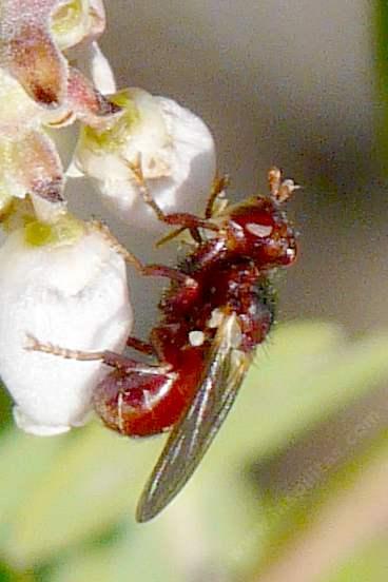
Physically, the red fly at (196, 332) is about 10mm in length.
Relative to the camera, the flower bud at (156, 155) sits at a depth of 62mm.
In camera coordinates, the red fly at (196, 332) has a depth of 65mm.
